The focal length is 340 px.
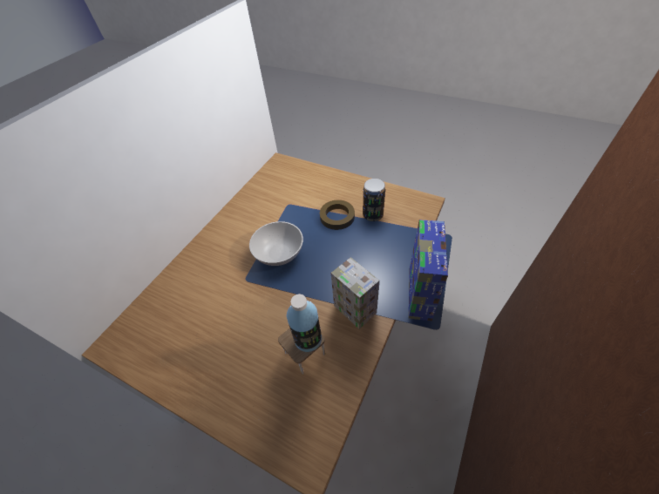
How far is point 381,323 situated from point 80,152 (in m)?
0.793

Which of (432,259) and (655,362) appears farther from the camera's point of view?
(432,259)

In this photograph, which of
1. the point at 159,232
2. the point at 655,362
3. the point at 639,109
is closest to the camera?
the point at 655,362

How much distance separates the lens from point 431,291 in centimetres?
78.8

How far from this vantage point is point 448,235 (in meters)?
1.071

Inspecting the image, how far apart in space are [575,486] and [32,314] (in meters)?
1.053

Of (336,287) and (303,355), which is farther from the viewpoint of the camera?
(336,287)

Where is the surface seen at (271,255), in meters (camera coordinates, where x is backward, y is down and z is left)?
(-1.058, 0.027, 0.177)

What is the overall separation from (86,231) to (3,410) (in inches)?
52.14

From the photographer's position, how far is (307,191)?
124.4cm

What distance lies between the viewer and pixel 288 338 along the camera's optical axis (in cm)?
80.1

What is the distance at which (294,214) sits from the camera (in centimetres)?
117.0

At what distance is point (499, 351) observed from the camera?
50.04 inches

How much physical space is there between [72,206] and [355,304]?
66.2cm

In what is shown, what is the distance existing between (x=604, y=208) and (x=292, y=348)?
75.1 centimetres

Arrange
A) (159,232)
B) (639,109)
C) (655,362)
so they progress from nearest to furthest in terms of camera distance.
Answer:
(655,362)
(639,109)
(159,232)

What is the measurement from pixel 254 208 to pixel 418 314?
0.663m

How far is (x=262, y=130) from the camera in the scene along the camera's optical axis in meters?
1.280

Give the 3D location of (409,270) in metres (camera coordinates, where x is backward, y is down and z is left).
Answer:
(-0.996, 0.068, -0.231)

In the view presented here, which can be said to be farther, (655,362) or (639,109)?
(639,109)

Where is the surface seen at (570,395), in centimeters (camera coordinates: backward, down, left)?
(-61.2, 26.3, -42.8)

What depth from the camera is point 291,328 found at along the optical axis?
2.330 ft

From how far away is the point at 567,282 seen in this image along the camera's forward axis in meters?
0.810
